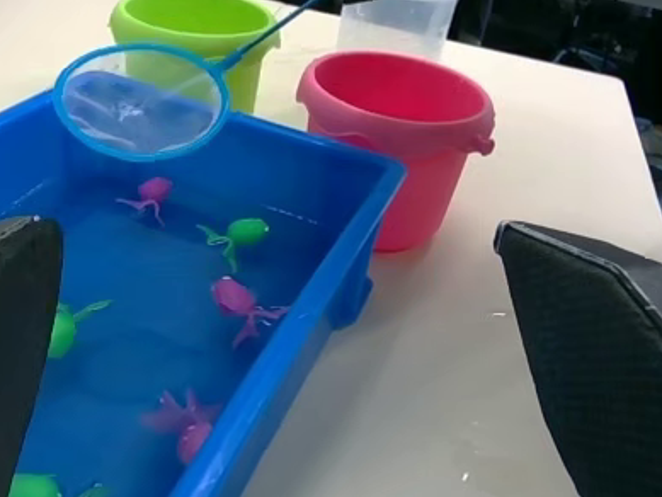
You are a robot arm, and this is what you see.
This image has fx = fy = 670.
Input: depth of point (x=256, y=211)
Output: roughly 14.5 inches
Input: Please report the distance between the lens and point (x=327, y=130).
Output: roughly 14.5 inches
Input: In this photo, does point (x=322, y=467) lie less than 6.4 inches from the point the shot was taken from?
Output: no
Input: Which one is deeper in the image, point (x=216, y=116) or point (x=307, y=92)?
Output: point (x=307, y=92)
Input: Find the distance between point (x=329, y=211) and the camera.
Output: roughly 14.0 inches
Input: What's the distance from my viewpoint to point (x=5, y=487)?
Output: roughly 2.9 inches
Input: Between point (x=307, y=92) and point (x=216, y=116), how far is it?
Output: roughly 2.8 inches
